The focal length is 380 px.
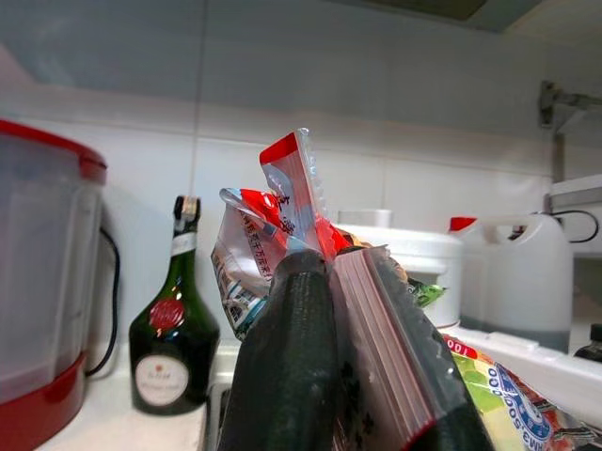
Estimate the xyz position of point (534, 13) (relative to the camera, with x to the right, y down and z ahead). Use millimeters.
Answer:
(367, -327, 594)

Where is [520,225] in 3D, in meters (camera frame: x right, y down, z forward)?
(0.261, 0.005, 0.449)

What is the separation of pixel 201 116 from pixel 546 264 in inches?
18.69

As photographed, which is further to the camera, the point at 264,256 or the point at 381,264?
the point at 264,256

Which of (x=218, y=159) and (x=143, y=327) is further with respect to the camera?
(x=218, y=159)

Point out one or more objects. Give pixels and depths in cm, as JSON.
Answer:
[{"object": "bag", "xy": [283, 188], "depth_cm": 12.0}]

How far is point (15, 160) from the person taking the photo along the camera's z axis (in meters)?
0.301

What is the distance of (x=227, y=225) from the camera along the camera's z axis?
0.446 ft

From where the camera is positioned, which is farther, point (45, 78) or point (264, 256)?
point (45, 78)

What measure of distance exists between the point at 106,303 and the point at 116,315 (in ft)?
0.072

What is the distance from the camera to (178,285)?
1.427 ft

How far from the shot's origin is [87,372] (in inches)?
18.15

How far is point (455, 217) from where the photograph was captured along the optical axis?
61.6 centimetres

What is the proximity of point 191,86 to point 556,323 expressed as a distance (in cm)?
54.8

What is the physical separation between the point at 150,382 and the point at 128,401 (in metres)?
0.065

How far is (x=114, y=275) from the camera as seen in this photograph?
49.1 cm

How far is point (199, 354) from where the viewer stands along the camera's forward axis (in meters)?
0.421

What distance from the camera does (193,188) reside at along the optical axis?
0.533 m
